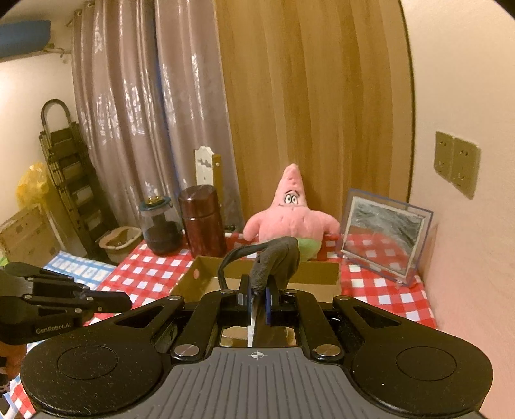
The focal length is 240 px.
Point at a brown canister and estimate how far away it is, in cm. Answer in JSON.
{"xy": [199, 205], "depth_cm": 60.0}
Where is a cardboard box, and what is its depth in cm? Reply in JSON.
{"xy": [319, 278], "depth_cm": 51.5}
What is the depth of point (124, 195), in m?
1.95
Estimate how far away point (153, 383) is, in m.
0.04
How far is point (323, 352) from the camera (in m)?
0.06
